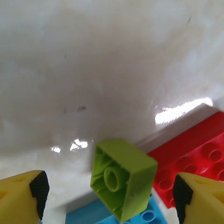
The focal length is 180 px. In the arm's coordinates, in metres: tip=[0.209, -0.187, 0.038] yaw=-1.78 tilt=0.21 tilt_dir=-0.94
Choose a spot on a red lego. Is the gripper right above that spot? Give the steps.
Red lego: pixel (205, 156)
Where the gripper would land: (108, 169)
Offset right in the picture ≈ 0.055 m
Offset up in the picture ≈ 0.007 m
Picture right, in the arm's axes = (cos(yaw), sin(yaw)) = (cos(-1.78), sin(-1.78)) = (-0.208, -0.978)
Picture up, in the arm's axes = (-sin(yaw), cos(yaw)) = (0.978, -0.208)
Move = offset right × picture right + offset up × picture up = 0.055 × (-0.208, -0.978) + 0.007 × (0.978, -0.208) = (-0.005, -0.055) m
Target = tip + move = (0.209, -0.187) + (-0.005, -0.055) = (0.204, -0.242) m
Distance to move = √((-0.005)² + (-0.055)²) = 0.055 m
Lined up (within 0.02 m)? 0.055 ≥ 0.02, so no
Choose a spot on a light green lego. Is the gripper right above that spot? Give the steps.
Light green lego: pixel (123, 184)
Where the gripper would land: (108, 169)
Offset right in the picture ≈ 0.007 m
Offset up in the picture ≈ -0.004 m
Picture right, in the arm's axes = (cos(yaw), sin(yaw)) = (cos(-1.78), sin(-1.78)) = (-0.208, -0.978)
Picture up, in the arm's axes = (-sin(yaw), cos(yaw)) = (0.978, -0.208)
Move = offset right × picture right + offset up × picture up = 0.007 × (-0.208, -0.978) + (-0.004) × (0.978, -0.208) = (-0.005, -0.006) m
Target = tip + move = (0.209, -0.187) + (-0.005, -0.006) = (0.204, -0.193) m
Distance to move = √((-0.005)² + (-0.006)²) = 0.008 m
Lined up (within 0.02 m)? 0.008 < 0.02, so yes
